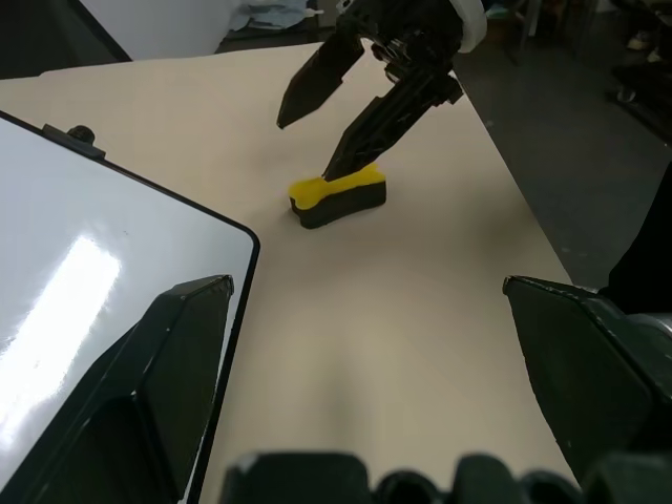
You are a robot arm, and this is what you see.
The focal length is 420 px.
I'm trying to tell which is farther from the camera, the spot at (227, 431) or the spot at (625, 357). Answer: the spot at (227, 431)
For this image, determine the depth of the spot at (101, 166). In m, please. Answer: ~0.240 m
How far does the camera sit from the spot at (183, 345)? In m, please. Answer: ~0.071 m
